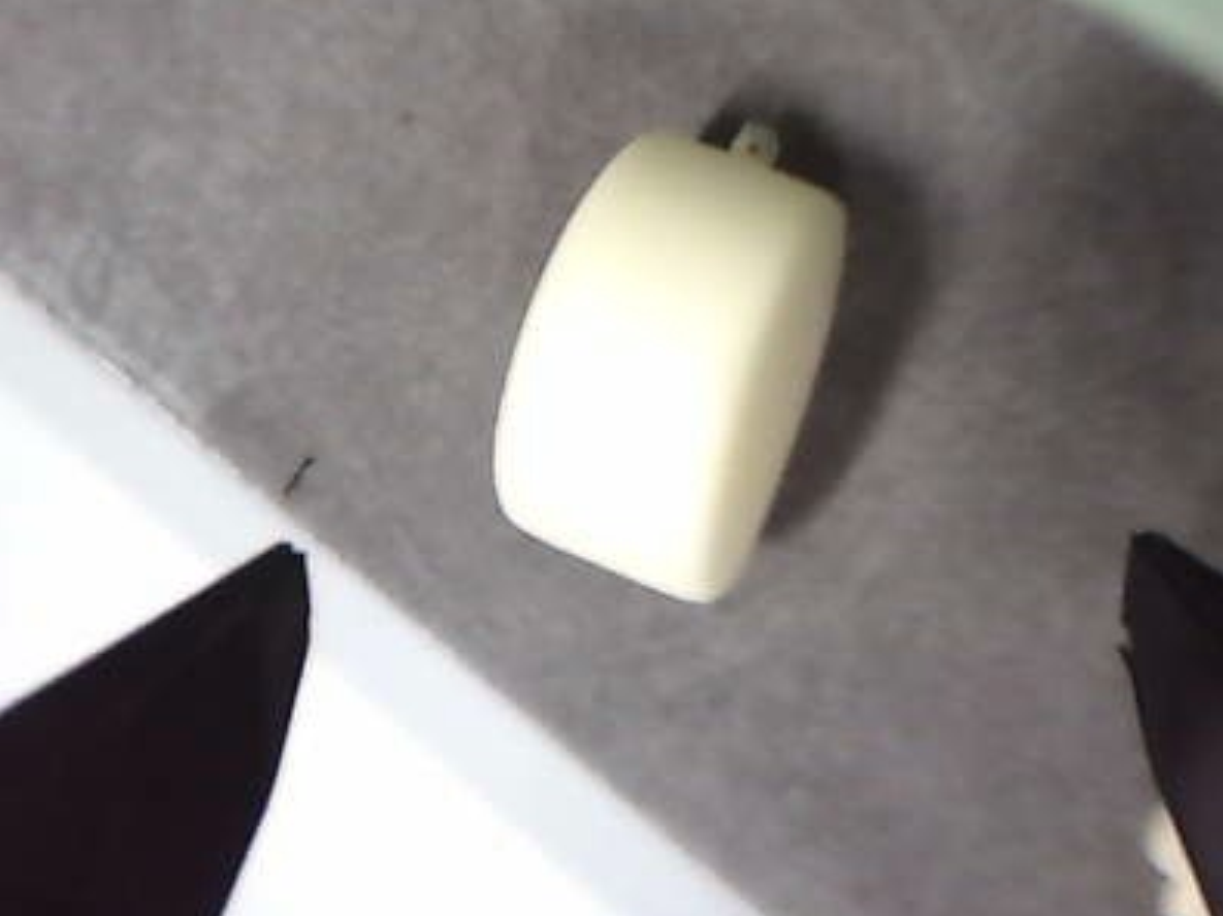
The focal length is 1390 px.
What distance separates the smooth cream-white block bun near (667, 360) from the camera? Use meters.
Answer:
Roughly 0.181 m from the viewpoint.
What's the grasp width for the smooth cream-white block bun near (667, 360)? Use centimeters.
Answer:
It measures about 4.2 cm.
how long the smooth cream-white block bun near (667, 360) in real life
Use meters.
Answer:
My estimate is 0.070 m.
